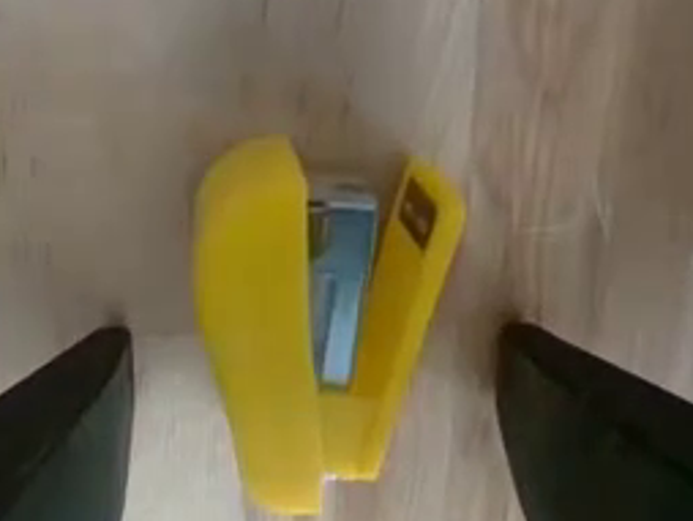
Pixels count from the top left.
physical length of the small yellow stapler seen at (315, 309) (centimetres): 3.6
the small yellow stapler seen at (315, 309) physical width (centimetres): 2.4
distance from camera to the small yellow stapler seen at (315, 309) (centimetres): 9.3
